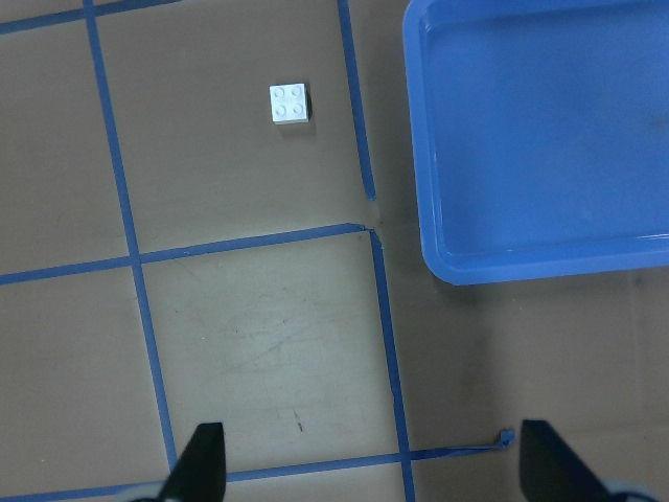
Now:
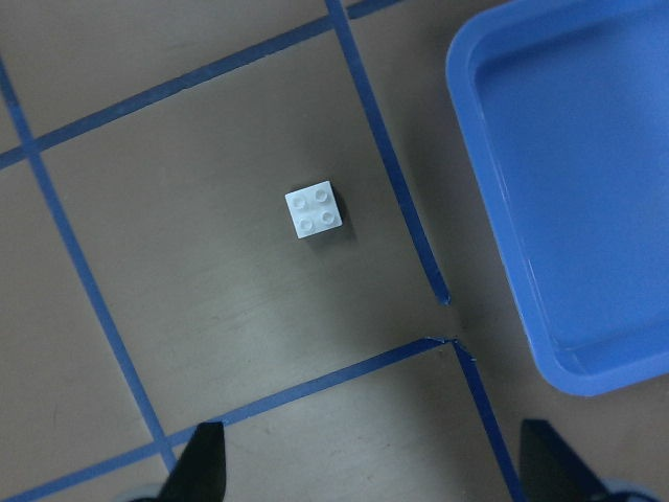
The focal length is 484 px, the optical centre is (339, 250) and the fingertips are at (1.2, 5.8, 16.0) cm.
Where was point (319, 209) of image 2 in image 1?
[292, 102]
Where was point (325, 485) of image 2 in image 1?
[250, 319]
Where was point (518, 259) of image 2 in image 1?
[427, 181]
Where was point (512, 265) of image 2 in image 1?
[421, 183]
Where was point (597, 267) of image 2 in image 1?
[485, 199]
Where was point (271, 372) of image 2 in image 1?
[229, 223]
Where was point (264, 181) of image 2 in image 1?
[256, 73]
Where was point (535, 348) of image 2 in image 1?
[424, 241]
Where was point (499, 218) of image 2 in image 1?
[420, 150]
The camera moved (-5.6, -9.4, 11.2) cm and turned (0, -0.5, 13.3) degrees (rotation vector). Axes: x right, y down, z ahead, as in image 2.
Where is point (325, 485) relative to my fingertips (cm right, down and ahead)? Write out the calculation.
Same point in image 1: (250, 319)
Lens distortion: small
Without the rotation = (250, 319) rotated by (0, 0.5, -13.3) degrees = (273, 337)
Shift in y = 337 - 485 = -148 px
Pixels from centre = 337 - 250 = 87 px
Depth = (focal length · move down - pixels from centre · move ahead) / shift = (484 · (-9.4) - 87 · 11.2) / (-148) = (-4549.6 - 974.4) / (-148) = -5524 / (-148) = 37.3 cm
Right of the camera = (x - centre x) · depth / focal length = (325 - 339) · 37.3 / 484 = -1.1 cm
Down from the camera = (y - centre y) · depth / focal length = (485 - 250) · 37.3 / 484 = 18.1 cm
From the fingertips = (right, down, depth) - fingertips = (-1.1, 18.1, 37.3) - (1.2, 5.8, 16.0) = (-2.3, 12.3, 21.3) cm
Between the fingers? no
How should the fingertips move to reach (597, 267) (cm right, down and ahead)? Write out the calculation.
Same point in image 1: (485, 199)
Lens distortion: small
Without the rotation = (485, 199) rotated by (0, 0.5, -13.3) degrees = (474, 166)
Shift in x = 474 - 597 = -123 px
Pixels from centre = 474 - 339 = 135 px
Depth = (focal length · move right - pixels from centre · move ahead) / shift = (484 · (-5.6) - 135 · 11.2) / (-123) = (-2710.4 - 1512) / (-123) = -4222.4 / (-123) = 34.3 cm
Right of the camera = (x - centre x) · depth / focal length = (597 - 339) · 34.3 / 484 = 18.3 cm
Down from the camera = (y - centre y) · depth / focal length = (267 - 250) · 34.3 / 484 = 1.2 cm
From the fingertips = (right, down, depth) - fingertips = (18.3, 1.2, 34.3) - (1.2, 5.8, 16.0) = (17.1, -4.6, 18.3) cm
Between the fingers? no
